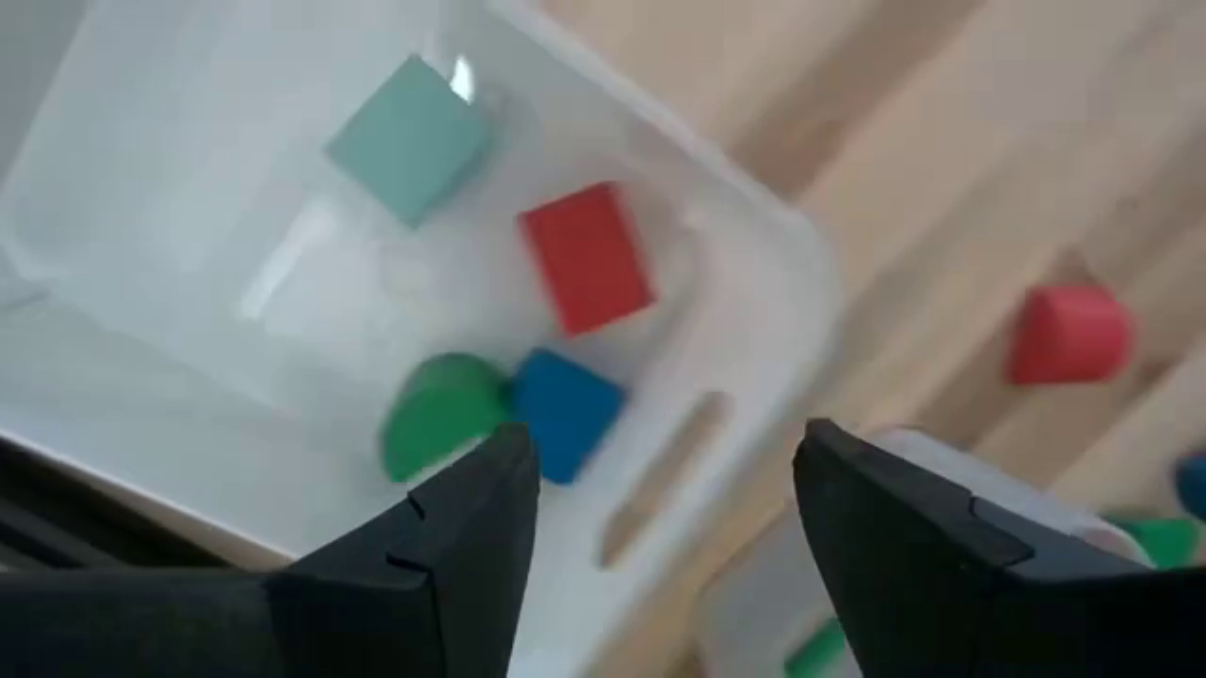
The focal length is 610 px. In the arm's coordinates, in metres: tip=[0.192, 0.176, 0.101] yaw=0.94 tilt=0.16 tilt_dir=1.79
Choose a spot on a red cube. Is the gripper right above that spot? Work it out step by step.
Red cube: pixel (586, 255)
Spot straight below the gripper: (607, 336)
Error right in the image ≈ -0.008 m
Error up in the image ≈ 0.030 m
Image right, in the arm's axes = (cos(yaw), sin(yaw)) = (cos(0.94), sin(0.94)) = (0.590, 0.808)
Image up, in the arm's axes = (-sin(yaw), cos(yaw)) = (-0.808, 0.590)
Move = error right × image right + error up × image up = -0.008 × (0.590, 0.808) + 0.030 × (-0.808, 0.590) = (-0.029, 0.011) m
New position = tip + move = (0.192, 0.176) + (-0.029, 0.011) = (0.163, 0.187) m
Length of the move = √((-0.029)² + 0.011²) = 0.031 m
Lined up (within 0.02 m)? 0.031 ≥ 0.02, so no
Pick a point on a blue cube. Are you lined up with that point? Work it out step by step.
Blue cube: pixel (562, 409)
Spot straight below the gripper: (607, 336)
Error right in the image ≈ -0.016 m
Error up in the image ≈ -0.018 m
Image right, in the arm's axes = (cos(yaw), sin(yaw)) = (cos(0.94), sin(0.94)) = (0.590, 0.808)
Image up, in the arm's axes = (-sin(yaw), cos(yaw)) = (-0.808, 0.590)
Move = error right × image right + error up × image up = -0.016 × (0.590, 0.808) + (-0.018) × (-0.808, 0.590) = (0.005, -0.024) m
New position = tip + move = (0.192, 0.176) + (0.005, -0.024) = (0.197, 0.152) m
Length of the move = √(0.005² + (-0.024)²) = 0.025 m
Lined up (within 0.02 m)? 0.025 ≥ 0.02, so no
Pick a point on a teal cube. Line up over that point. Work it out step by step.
Teal cube: pixel (409, 138)
Spot straight below the gripper: (607, 336)
Error right in the image ≈ -0.059 m
Error up in the image ≈ 0.064 m
Image right, in the arm's axes = (cos(yaw), sin(yaw)) = (cos(0.94), sin(0.94)) = (0.590, 0.808)
Image up, in the arm's axes = (-sin(yaw), cos(yaw)) = (-0.808, 0.590)
Move = error right × image right + error up × image up = -0.059 × (0.590, 0.808) + 0.064 × (-0.808, 0.590) = (-0.087, -0.010) m
New position = tip + move = (0.192, 0.176) + (-0.087, -0.010) = (0.105, 0.166) m
Length of the move = √((-0.087)² + (-0.010)²) = 0.088 m
Lined up already (within 0.02 m)? 0.088 ≥ 0.02, so no
